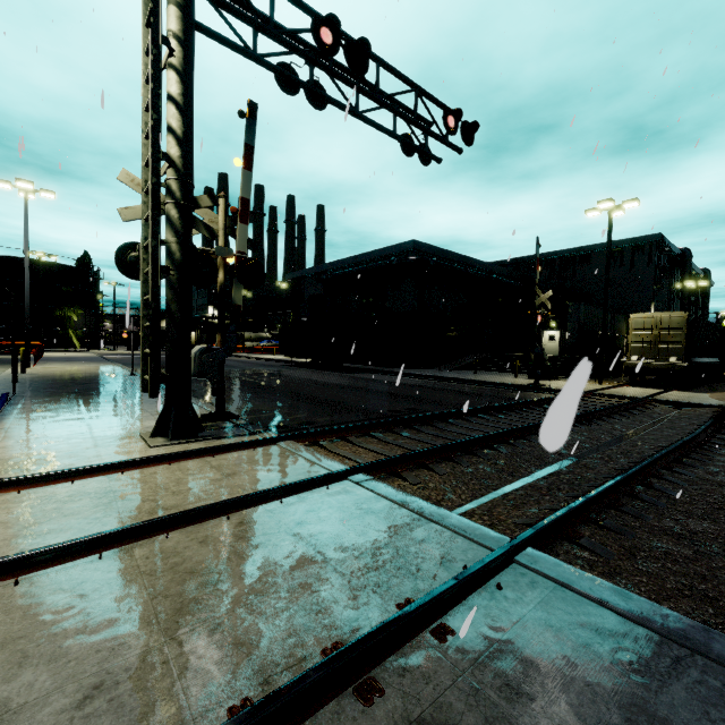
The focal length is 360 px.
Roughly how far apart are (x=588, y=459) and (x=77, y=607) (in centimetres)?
782

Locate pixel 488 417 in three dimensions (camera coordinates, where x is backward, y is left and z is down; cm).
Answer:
(-1041, -363, 158)

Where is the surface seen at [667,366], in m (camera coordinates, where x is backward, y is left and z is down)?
(-19.30, -16.25, 0.21)

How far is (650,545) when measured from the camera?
12.1ft

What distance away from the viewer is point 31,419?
309 inches

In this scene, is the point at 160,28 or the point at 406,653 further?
the point at 160,28

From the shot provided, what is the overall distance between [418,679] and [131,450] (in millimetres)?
5663

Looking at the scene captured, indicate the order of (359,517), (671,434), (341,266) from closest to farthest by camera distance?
(359,517) < (671,434) < (341,266)

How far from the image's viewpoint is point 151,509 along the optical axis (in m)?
3.89

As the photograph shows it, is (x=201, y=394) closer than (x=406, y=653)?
No

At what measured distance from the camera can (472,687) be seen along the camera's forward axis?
6.42 feet

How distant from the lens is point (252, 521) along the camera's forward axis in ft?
12.1

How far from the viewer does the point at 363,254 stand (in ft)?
113

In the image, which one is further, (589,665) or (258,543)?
(258,543)

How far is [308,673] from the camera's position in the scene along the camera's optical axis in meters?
1.83

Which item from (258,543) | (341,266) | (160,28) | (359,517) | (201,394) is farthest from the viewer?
(341,266)

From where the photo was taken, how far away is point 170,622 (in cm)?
234

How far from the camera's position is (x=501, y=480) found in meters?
5.73

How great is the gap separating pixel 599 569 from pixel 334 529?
2.42 meters

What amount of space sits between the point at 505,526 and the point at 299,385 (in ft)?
48.6

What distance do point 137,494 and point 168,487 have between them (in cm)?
33

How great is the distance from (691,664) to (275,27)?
11.4m

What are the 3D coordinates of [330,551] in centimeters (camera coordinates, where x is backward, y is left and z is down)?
(-321, 29, 167)
